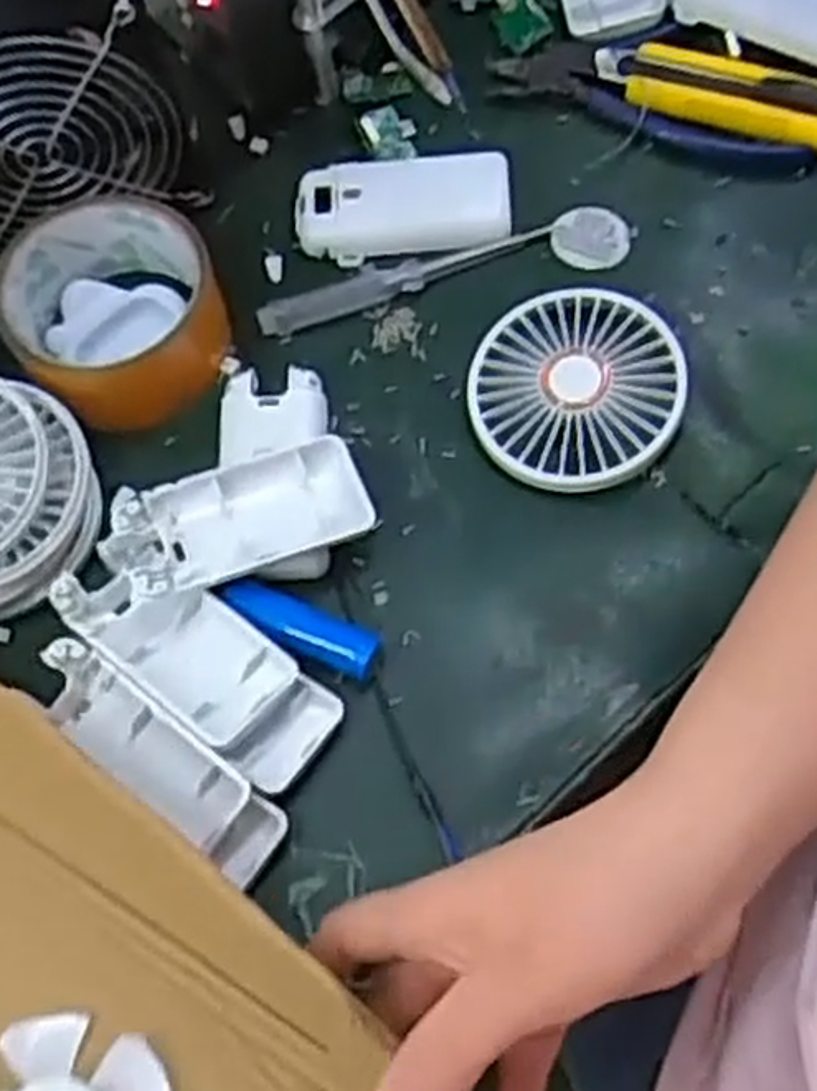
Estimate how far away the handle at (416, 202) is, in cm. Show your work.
Edges: (294, 219), (511, 201)
Physical size across the view ≈ 9.6 cm
Size in the image = sqrt((511 - 294)^2 + (219 - 201)^2) = 218 px
Focal length ≈ 1240 px
Depth = focal length * physical size / size in the image = 1240 * 9.6 / 218 = 54.6 cm
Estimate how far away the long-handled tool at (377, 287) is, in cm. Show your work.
Edges: (259, 308), (631, 231)
Physical size across the view ≈ 16.5 cm
Size in the image = sqrt((631 - 259)^2 + (308 - 231)^2) = 380 px
Depth = focal length * physical size / size in the image = 1240 * 16.5 / 380 = 53.8 cm
